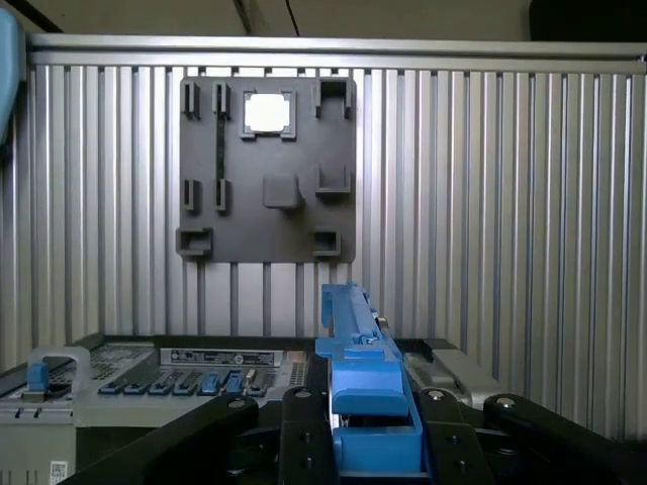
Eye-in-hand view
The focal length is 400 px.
Which is at a greater distance from the camera, the disk at (349, 323) or the spot at (450, 360)?
The spot at (450, 360).

At what distance from the camera does the spot at (19, 40) appear?
0.448 meters.

In three-dimensional space, how far apart are the spot at (163, 53) and the disk at (349, 323)?
0.462 meters.

Say the depth of the spot at (186, 278).
0.478 meters.

The spot at (342, 118) from the spot at (464, 437), distance?
0.430 meters.

Depth reading at the spot at (464, 437)?
0.092 meters.

